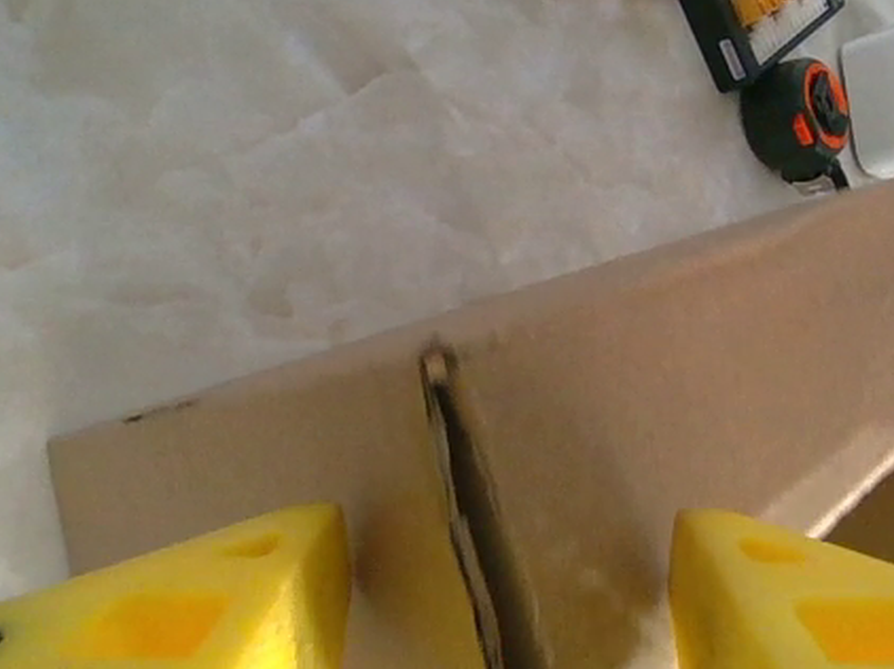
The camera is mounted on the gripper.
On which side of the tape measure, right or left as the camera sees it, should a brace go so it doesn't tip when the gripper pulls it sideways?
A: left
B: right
A
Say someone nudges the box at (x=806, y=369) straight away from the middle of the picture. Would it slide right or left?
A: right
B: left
A
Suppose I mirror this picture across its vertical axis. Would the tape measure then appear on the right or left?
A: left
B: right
A
